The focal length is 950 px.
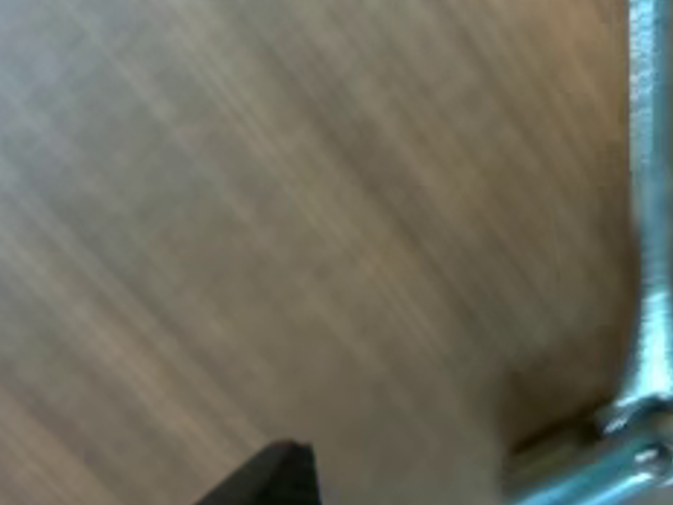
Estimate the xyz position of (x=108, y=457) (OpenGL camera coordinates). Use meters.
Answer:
(-0.038, -0.035, -0.180)

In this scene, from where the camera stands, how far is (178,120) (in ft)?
0.524

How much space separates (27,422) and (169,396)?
0.024m

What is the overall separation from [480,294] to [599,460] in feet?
0.111

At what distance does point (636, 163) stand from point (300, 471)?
0.087m

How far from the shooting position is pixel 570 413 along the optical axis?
168mm

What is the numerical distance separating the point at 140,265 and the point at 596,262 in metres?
0.076

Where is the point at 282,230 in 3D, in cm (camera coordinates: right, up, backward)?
(-0.8, 0.4, -16.3)

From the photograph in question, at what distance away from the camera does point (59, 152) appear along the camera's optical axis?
0.163 m

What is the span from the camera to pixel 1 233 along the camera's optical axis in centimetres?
16.9

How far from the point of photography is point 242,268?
16.6 cm

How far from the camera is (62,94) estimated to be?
0.526 feet

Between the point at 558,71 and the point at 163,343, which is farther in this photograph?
the point at 163,343

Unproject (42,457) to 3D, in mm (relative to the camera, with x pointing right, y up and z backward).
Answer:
(-48, -34, -181)

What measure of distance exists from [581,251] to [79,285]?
0.084m

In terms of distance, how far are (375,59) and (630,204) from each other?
0.049m

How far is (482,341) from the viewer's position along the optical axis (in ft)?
0.544

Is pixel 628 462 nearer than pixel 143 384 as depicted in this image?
Yes

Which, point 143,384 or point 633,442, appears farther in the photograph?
point 143,384

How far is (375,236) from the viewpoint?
0.162m

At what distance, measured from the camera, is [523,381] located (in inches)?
6.59
